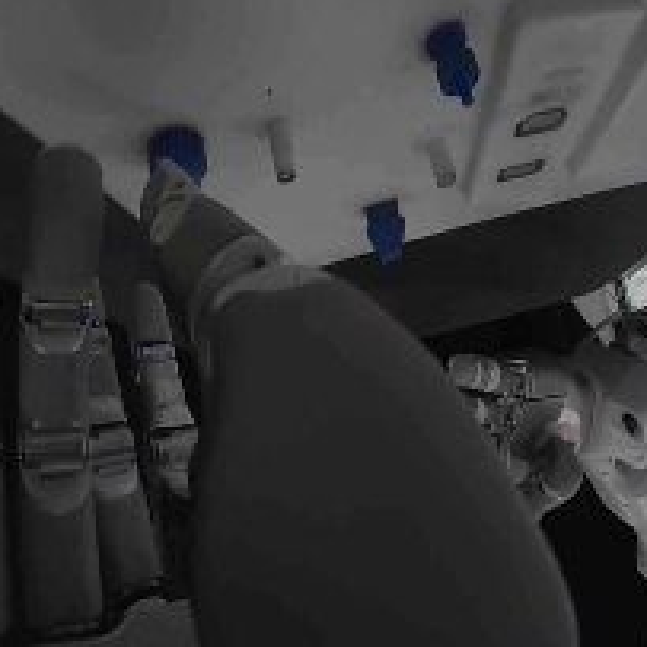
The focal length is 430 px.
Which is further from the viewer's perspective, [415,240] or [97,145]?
[415,240]

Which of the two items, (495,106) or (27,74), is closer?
(27,74)

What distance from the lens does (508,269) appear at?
40.8 centimetres

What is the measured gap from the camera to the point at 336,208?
0.736 ft

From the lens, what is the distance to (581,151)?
0.659 feet

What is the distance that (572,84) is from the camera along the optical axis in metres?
0.149

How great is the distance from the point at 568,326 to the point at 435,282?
1.290 metres

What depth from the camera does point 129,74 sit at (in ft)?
0.362

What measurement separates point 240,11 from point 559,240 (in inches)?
13.69

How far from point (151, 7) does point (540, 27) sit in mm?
118

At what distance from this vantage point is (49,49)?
91 millimetres

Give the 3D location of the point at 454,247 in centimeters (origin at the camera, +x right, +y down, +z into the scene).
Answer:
(10.1, -4.7, 32.4)

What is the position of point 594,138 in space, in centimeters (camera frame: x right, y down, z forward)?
(13.6, -7.2, 18.7)

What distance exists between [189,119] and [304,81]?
4.0cm

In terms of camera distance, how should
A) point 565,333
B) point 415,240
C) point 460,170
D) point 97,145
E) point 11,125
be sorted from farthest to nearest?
point 565,333 > point 415,240 > point 460,170 > point 97,145 > point 11,125

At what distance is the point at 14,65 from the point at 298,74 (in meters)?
0.087

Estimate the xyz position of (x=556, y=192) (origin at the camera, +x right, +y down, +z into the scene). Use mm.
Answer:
(150, -66, 253)

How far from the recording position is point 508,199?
24.5 cm

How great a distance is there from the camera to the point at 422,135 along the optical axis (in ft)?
0.591

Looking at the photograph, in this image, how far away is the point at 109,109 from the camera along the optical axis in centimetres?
12.0

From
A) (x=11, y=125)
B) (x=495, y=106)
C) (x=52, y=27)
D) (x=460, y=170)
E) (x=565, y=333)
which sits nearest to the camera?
(x=52, y=27)

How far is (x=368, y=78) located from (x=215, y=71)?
0.174ft

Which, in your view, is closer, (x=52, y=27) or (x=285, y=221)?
(x=52, y=27)
